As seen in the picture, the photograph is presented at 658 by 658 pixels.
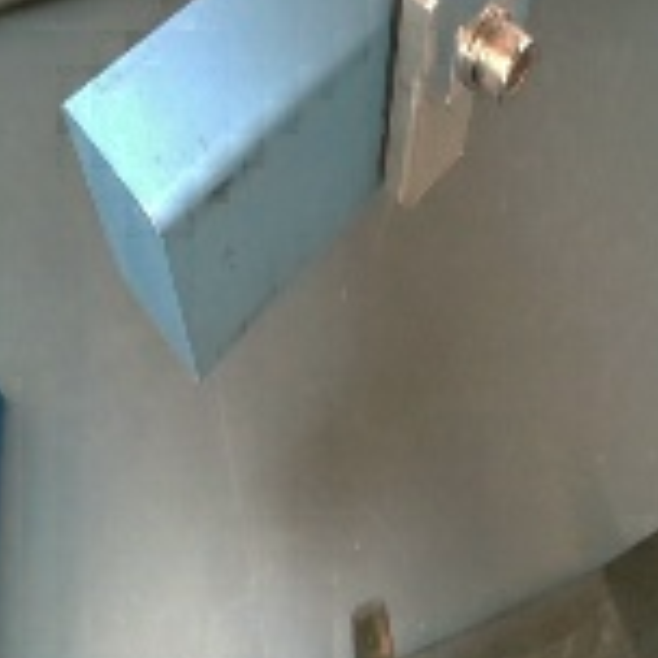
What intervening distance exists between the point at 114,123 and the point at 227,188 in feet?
0.065

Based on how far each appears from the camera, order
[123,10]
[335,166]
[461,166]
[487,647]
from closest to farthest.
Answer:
[335,166], [487,647], [461,166], [123,10]

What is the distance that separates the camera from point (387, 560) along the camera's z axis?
8.44 inches

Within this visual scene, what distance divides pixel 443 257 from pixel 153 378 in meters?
0.110

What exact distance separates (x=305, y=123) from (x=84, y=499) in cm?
14.8

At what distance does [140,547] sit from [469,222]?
0.145 metres

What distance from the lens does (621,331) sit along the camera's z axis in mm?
239

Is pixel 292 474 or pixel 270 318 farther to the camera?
pixel 270 318

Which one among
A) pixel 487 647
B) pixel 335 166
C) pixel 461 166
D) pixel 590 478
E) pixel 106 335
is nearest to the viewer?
pixel 335 166

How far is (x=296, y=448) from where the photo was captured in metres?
0.228

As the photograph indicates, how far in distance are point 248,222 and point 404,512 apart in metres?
0.122

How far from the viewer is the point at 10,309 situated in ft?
0.822

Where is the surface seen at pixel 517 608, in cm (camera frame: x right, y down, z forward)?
(5.4, 6.0, 20.2)

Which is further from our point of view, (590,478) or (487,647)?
(590,478)

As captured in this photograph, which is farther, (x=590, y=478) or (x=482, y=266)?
(x=482, y=266)

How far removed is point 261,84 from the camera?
0.112m

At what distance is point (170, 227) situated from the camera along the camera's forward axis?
103 millimetres

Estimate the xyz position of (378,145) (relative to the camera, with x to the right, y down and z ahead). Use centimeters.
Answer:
(1.0, -2.9, 14.0)

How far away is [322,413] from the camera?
0.232 metres

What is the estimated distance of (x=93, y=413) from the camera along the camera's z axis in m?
0.235

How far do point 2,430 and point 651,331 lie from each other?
226 millimetres

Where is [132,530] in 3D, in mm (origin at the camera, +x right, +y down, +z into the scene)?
(-63, 48, 220)

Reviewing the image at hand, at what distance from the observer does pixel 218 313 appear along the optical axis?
12.7cm
